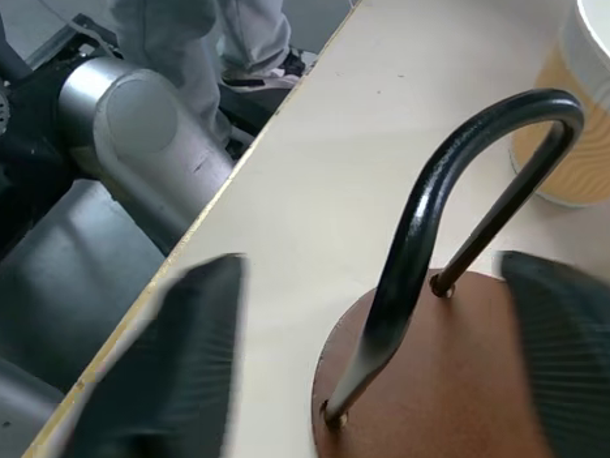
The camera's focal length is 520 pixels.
Pixel x=546, y=283 lies at roughly 8.3cm from the camera.
Comparing how far pixel x=22, y=174 and pixel x=376, y=329 are from the camera, the nearer is pixel x=376, y=329.
The estimated depth of pixel x=587, y=367 from the camera is 7.0cm.
Pixel x=54, y=97 is at a depth of 36.1cm.
The range from the camera to pixel x=74, y=428 is 6.2cm.
A straight line from pixel x=587, y=367 to pixel x=74, y=428 would be 6.7cm long.
From the lens, pixel x=428, y=223 is about 8.1cm away.
The distance from pixel x=376, y=329 to pixel x=22, y=174 is 31.8cm.
